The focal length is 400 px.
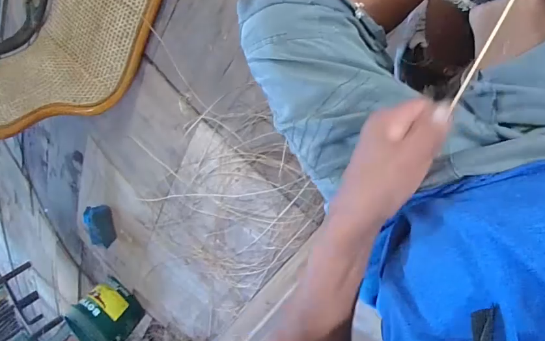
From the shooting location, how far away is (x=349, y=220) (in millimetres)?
301

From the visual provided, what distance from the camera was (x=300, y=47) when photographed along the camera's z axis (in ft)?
1.335

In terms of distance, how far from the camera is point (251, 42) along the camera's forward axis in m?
0.440

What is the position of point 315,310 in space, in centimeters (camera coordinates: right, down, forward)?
(3.0, 12.2, 33.8)

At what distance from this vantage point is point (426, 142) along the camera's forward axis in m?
0.278

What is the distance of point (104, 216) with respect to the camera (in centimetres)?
138.2

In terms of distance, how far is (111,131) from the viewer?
1.247 m

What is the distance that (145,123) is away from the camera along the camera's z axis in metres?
1.132

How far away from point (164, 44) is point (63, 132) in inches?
31.32

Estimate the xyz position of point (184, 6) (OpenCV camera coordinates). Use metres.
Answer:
(-0.237, -0.375, 0.908)

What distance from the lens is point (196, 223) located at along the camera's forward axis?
119.9cm

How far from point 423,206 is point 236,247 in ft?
2.941

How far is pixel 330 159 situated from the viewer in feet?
1.376

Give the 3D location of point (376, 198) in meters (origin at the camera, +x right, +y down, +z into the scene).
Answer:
(0.077, 0.022, 0.293)
